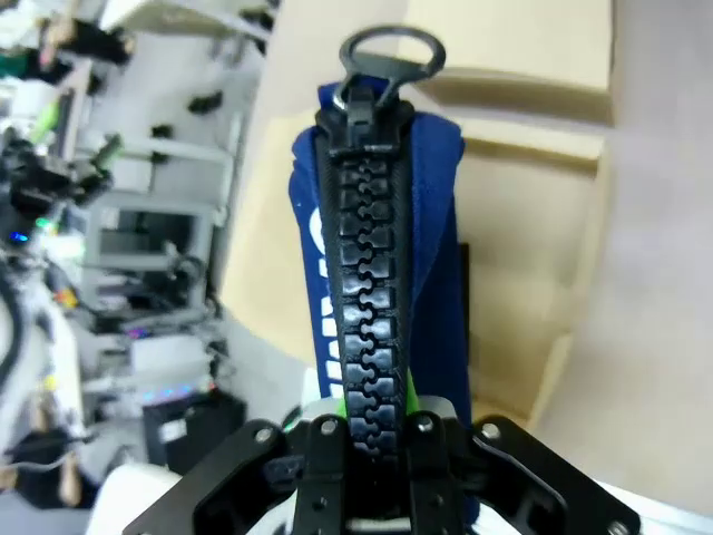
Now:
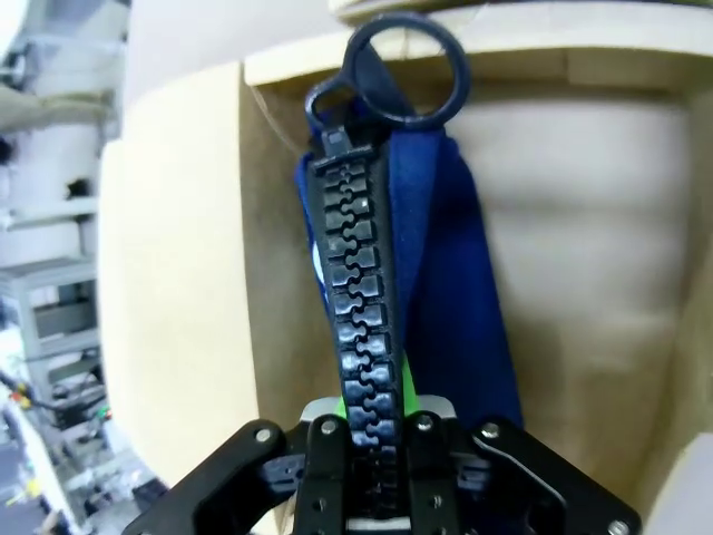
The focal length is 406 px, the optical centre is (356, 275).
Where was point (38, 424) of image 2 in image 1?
[75, 327]
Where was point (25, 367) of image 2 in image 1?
[80, 271]
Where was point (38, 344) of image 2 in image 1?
[98, 254]
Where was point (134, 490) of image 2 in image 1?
[144, 408]
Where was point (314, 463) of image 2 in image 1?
on the gripper
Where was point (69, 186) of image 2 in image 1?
[153, 128]
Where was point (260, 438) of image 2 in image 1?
on the gripper
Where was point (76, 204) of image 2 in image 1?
[163, 144]
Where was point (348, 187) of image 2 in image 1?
moved
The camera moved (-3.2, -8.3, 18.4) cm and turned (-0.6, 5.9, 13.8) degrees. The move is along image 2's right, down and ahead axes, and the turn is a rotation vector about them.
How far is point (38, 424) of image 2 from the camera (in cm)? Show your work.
In image 1: (75, 327)
Lens distortion: too large to triangulate
Estimated depth ≈ 123.1 cm
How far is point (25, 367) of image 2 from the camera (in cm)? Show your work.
In image 1: (80, 271)
Lens distortion: too large to triangulate
Estimated depth ≈ 111.2 cm
